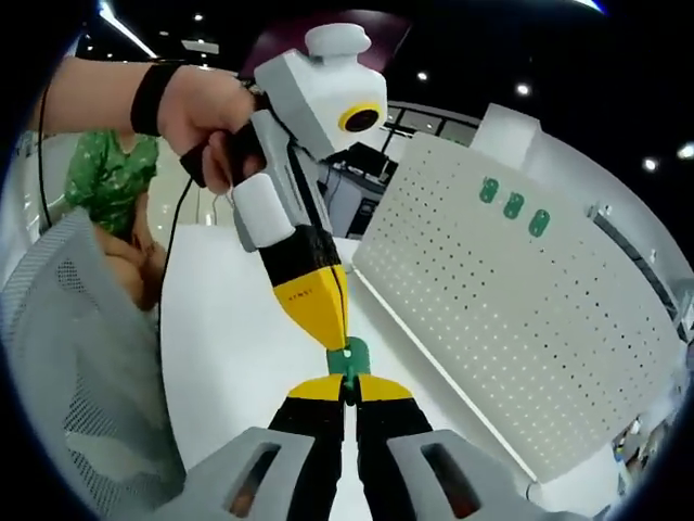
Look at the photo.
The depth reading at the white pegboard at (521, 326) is 10.9 inches.
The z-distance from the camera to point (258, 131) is 3.5 inches.
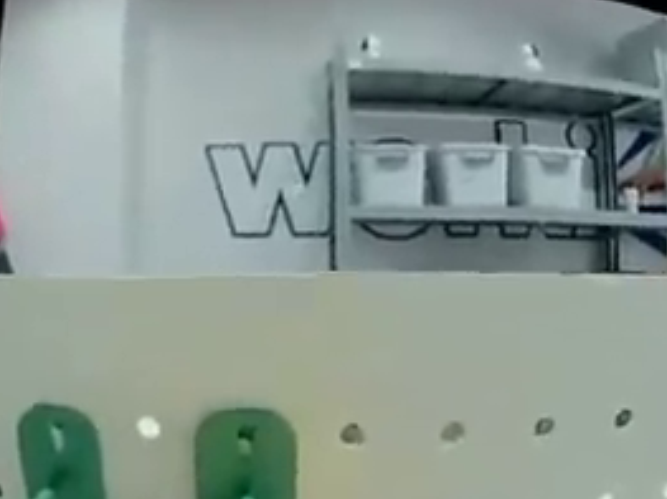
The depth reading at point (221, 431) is 4.9 inches.
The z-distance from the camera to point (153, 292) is 4.8 inches.
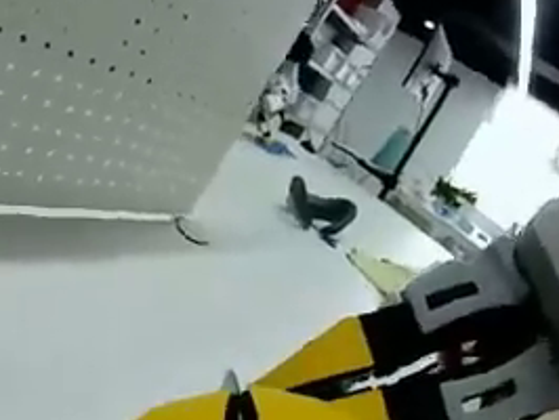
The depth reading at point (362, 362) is 5.8 inches.
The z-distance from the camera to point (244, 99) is 22.7 inches.
